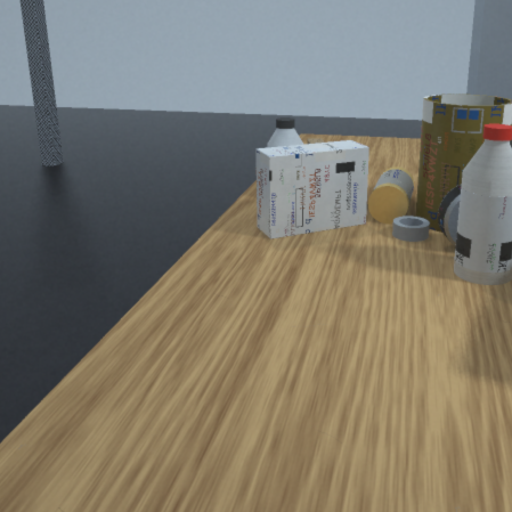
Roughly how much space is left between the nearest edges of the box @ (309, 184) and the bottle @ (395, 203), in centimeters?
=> Roughly 0.6 centimetres.
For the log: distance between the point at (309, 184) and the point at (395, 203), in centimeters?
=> Roughly 13.2 centimetres.
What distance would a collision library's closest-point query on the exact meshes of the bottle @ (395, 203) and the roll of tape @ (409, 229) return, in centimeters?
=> Roughly 1.3 centimetres.
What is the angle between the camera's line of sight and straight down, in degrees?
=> Roughly 67 deg.
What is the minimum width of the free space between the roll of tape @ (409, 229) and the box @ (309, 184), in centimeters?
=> Roughly 4.6 centimetres.
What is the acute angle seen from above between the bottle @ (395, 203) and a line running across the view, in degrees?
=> Roughly 71 deg.
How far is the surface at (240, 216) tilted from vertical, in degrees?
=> Roughly 90 deg.
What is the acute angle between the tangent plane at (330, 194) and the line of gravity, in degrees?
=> Roughly 0 deg.
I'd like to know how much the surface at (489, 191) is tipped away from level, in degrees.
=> Roughly 90 deg.
